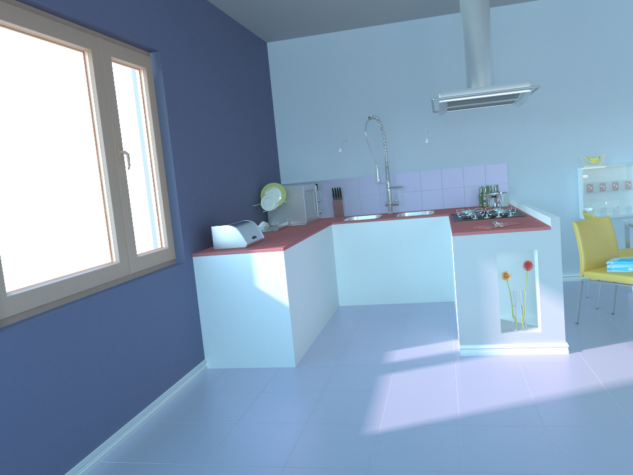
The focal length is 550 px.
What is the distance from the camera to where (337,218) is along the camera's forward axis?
5.20 meters

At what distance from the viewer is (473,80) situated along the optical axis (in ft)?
12.9

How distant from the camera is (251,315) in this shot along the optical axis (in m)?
3.43

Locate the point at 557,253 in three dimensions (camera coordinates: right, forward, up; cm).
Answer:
(139, 315, -9)

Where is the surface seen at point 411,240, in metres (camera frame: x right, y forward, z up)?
(0.81, 4.68, -0.02)

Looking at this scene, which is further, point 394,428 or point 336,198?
point 336,198

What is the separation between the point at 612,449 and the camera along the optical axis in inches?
83.9

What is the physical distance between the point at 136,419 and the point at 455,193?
351 cm

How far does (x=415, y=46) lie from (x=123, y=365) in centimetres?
385

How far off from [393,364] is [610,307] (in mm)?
1881

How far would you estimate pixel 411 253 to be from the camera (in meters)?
4.70

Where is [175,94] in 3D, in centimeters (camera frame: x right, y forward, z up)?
(-87, 338, 88)

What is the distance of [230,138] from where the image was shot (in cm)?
424

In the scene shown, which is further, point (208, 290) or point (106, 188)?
point (208, 290)

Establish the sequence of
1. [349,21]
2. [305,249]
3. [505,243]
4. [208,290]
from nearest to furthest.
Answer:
[505,243], [208,290], [305,249], [349,21]

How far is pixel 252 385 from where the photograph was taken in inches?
125

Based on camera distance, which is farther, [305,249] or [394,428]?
[305,249]

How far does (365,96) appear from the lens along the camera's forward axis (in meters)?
5.21

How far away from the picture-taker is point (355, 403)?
9.13ft

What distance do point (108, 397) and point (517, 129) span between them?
4.06m

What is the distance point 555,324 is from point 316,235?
1804 mm

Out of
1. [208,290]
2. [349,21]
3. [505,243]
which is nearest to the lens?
[505,243]

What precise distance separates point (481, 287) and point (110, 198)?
214 centimetres
